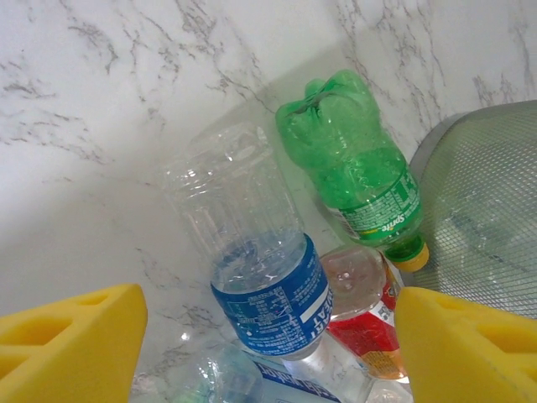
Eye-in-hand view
How much jaw opening does the green bottle at (332, 133) require? Tell me briefly. Around 5.7 cm across.
